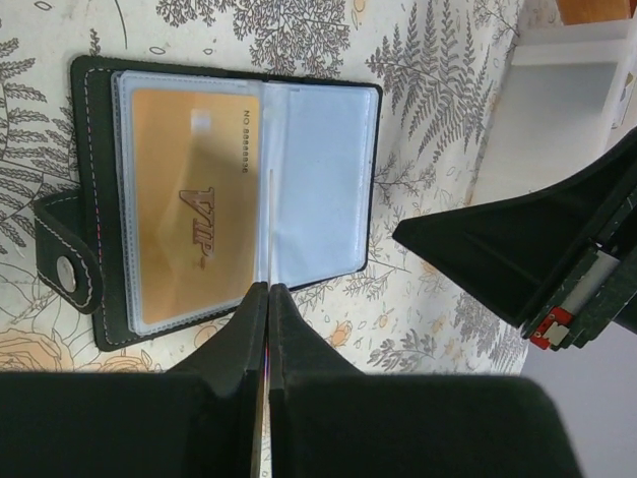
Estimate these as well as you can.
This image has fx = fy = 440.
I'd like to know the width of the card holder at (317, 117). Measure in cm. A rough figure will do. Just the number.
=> 10
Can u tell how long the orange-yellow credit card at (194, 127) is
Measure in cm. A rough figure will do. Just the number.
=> 9
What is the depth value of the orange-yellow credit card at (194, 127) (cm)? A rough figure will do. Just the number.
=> 16
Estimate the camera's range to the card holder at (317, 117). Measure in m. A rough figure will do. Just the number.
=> 0.20
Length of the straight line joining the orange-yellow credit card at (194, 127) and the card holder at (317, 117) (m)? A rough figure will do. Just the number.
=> 0.07
